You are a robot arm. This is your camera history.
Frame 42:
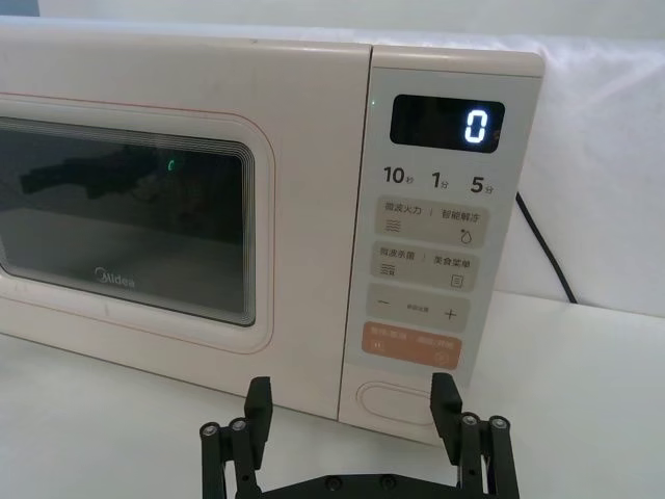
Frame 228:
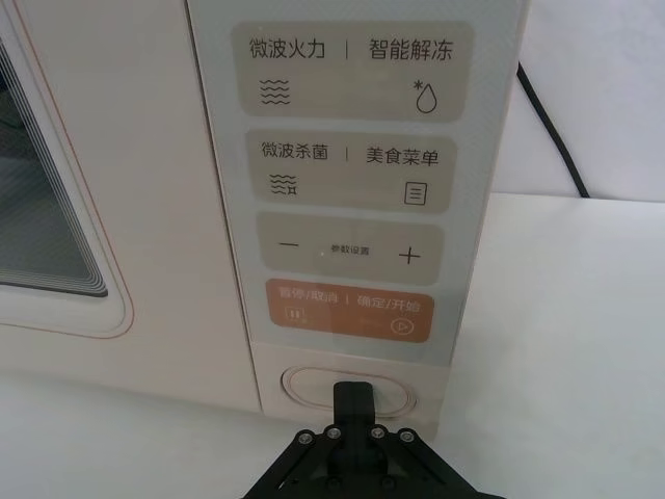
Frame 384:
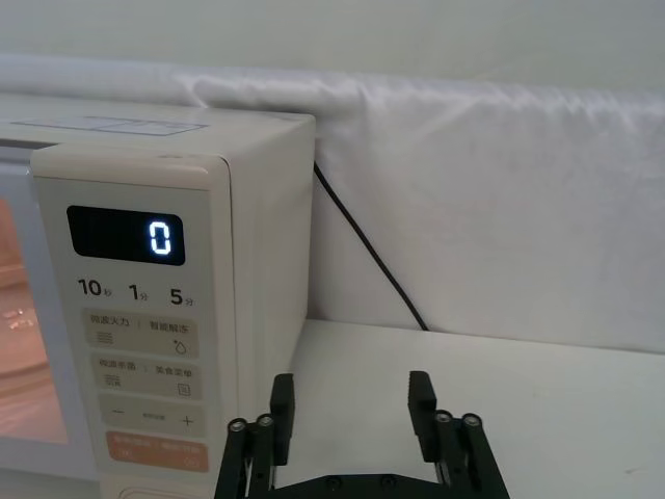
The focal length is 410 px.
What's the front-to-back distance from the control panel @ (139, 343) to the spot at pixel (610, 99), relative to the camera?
about 198 millimetres
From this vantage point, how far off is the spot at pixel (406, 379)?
about 439 millimetres
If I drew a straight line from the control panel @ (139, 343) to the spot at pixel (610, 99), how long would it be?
about 462 millimetres
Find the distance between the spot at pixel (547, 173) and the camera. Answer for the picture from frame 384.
about 430 millimetres
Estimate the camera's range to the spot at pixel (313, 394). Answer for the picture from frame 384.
about 411 millimetres
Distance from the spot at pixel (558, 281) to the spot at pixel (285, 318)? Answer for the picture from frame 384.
about 328 millimetres
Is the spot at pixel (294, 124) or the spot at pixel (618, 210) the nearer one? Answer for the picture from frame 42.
the spot at pixel (294, 124)
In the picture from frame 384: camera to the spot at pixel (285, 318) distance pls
about 364 millimetres
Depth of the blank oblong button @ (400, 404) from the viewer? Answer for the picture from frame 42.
about 267 millimetres
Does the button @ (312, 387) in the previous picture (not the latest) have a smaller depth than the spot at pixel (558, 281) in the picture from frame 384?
yes
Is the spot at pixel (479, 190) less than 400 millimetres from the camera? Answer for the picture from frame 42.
yes
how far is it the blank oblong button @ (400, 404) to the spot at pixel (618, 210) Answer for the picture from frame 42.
about 370 millimetres
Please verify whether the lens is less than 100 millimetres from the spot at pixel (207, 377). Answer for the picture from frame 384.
no
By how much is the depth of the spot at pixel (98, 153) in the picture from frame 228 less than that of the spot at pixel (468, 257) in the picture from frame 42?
92 millimetres
